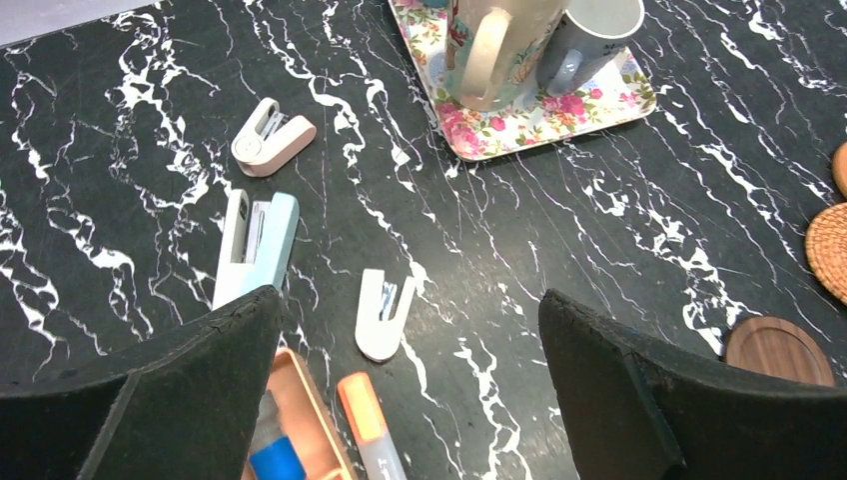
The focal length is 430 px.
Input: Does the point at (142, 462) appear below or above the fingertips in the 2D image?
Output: below
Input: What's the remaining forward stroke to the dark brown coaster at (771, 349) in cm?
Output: 7.5 cm
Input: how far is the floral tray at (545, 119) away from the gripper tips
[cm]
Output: 31.5 cm
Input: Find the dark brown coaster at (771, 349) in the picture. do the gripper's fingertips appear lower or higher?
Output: higher
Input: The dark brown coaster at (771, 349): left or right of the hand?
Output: right
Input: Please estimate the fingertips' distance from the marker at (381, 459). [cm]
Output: 19.2 cm
